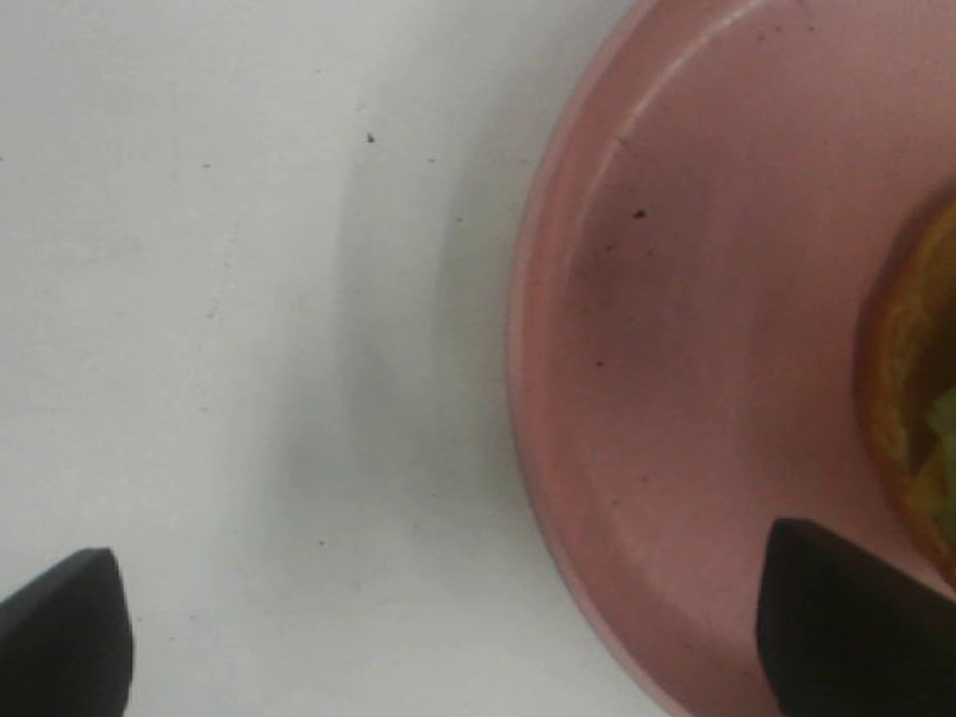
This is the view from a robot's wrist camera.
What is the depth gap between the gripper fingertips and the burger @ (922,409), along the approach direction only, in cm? 8.4 cm.
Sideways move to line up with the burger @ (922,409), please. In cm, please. Right: 12.0 cm.
